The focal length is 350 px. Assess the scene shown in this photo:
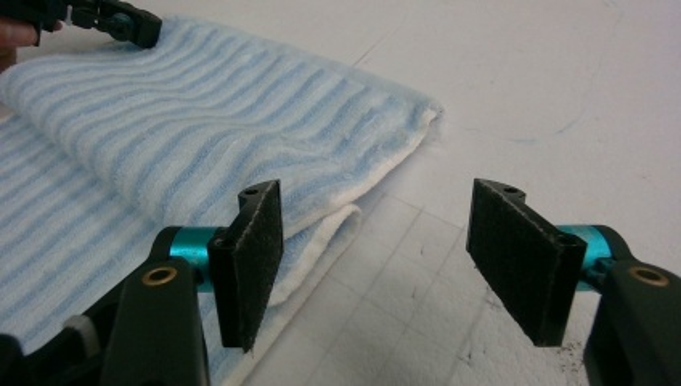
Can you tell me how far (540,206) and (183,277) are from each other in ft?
0.48

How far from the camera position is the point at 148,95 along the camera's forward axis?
22.2 centimetres

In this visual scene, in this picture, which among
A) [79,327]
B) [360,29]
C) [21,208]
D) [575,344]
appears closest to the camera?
[79,327]

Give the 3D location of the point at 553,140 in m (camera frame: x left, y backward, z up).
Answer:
(-0.106, -0.173, 0.026)

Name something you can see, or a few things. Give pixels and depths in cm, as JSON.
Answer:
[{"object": "towel", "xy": [199, 121], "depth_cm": 19.6}]

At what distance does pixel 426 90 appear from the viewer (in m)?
0.21

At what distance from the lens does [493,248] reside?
3.46 inches

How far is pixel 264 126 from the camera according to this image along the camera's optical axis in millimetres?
201

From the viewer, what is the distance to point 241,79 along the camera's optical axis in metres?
0.23

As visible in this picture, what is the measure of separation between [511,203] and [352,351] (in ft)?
0.26

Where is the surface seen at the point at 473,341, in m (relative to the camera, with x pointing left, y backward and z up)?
(-0.047, -0.122, -0.053)

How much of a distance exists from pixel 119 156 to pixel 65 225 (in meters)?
0.04

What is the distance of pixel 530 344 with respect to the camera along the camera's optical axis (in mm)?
119

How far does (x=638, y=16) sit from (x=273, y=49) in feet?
0.80

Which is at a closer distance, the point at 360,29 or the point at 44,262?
the point at 44,262

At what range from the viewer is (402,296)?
13.5 centimetres

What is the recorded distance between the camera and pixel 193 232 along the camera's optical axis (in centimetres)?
8.0

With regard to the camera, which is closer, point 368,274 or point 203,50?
point 368,274
